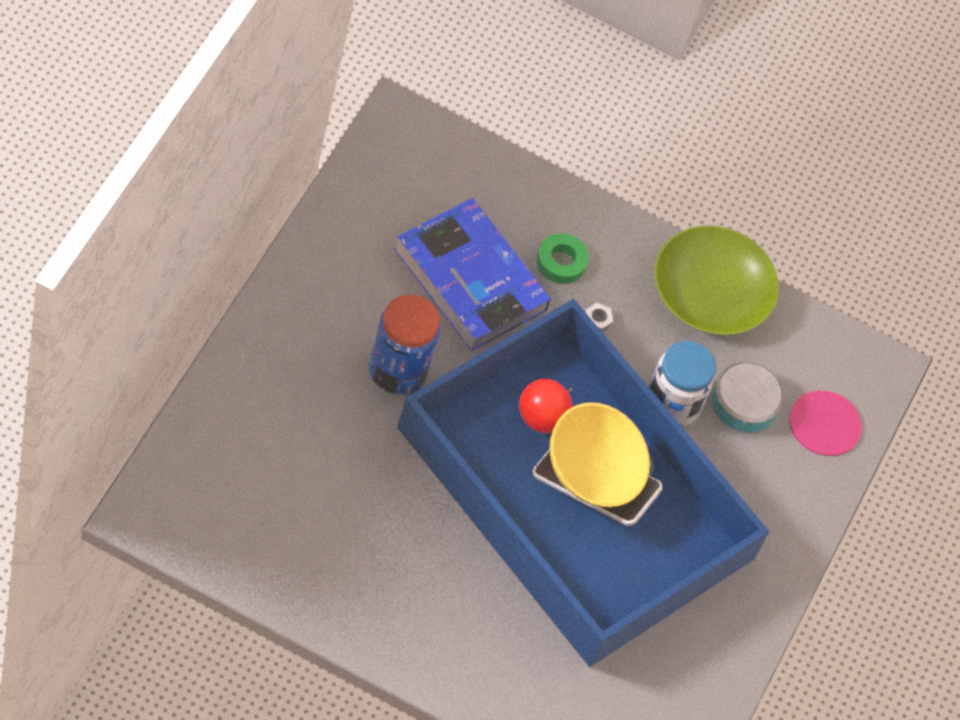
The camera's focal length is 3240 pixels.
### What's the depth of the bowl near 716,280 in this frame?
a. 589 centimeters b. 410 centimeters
b

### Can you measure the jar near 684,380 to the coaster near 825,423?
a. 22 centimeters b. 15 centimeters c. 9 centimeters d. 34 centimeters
a

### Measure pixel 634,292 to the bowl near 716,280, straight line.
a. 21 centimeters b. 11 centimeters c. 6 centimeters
b

